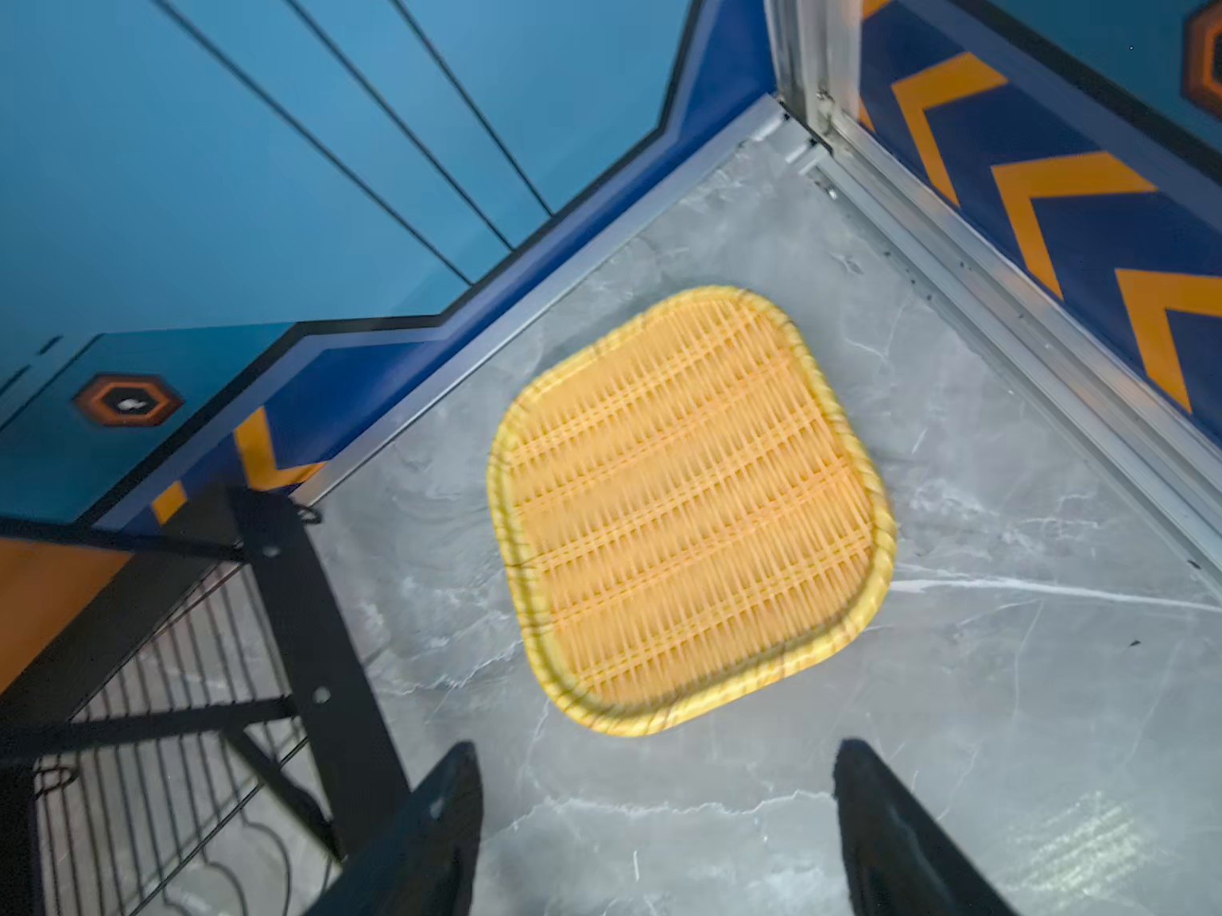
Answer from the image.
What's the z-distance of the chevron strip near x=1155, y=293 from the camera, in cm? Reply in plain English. In this image, the depth of the chevron strip near x=1155, y=293 is roughly 25.0 cm.
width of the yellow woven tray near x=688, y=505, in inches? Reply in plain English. The real-world width of the yellow woven tray near x=688, y=505 is close to 7.9 in.
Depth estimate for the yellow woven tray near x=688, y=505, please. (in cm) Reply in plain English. The yellow woven tray near x=688, y=505 lies at roughly 30.3 cm from the camera.
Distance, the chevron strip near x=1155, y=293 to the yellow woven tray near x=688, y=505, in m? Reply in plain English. Going straight from the chevron strip near x=1155, y=293 to the yellow woven tray near x=688, y=505 covers 0.242 m.
